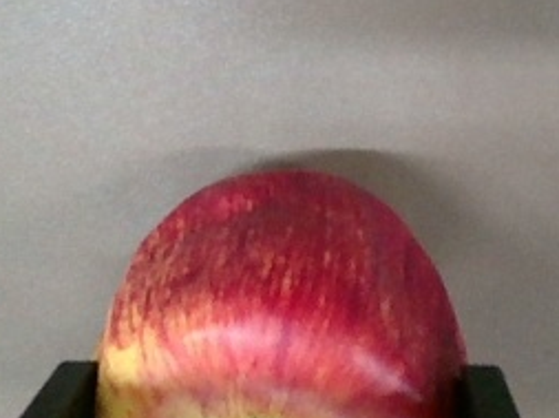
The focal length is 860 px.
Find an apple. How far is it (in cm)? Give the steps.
Pixel: (283, 357)
Endpoints: (97, 371), (455, 386)
Size in the image = √((455 − 97)² + (386 − 371)²) = 358 px
True size ≈ 6.1 cm
Depth = focal length × true size ÷ size in the image = 860 × 6.1 ÷ 358 = 14.7 cm
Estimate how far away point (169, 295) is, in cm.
14.4
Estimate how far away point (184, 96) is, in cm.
19.7
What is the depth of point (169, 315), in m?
0.141
